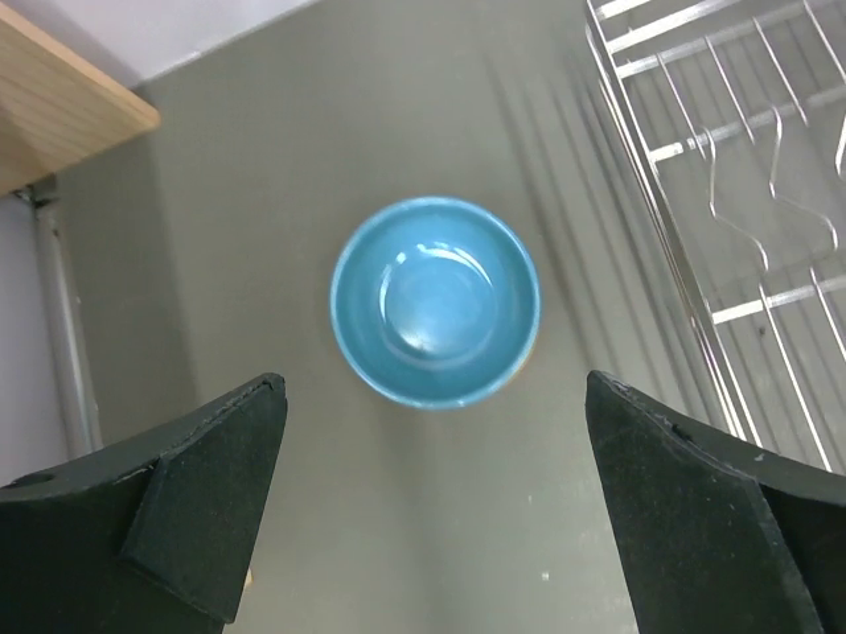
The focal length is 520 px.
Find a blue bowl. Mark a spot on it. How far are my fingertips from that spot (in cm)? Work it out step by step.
Where the fingertips would meet: at (433, 384), depth: about 14.9 cm
Blue bowl: at (436, 293), depth: about 32.7 cm
Ahead = object depth - fingertip depth = 32.7 - 14.9 = 17.8 cm
Right of the fingertips: about 0.4 cm
Down from the fingertips: about -3.4 cm
Total distance = sqrt(ahead^2 + right^2 + down^2) = sqrt(17.8^2 + 0.4^2 + (-3.4)^2) = 18.1 cm
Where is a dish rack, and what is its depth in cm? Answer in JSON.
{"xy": [723, 91], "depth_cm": 34.2}
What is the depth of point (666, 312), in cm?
33.6
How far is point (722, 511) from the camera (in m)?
0.077
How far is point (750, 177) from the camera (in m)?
0.333
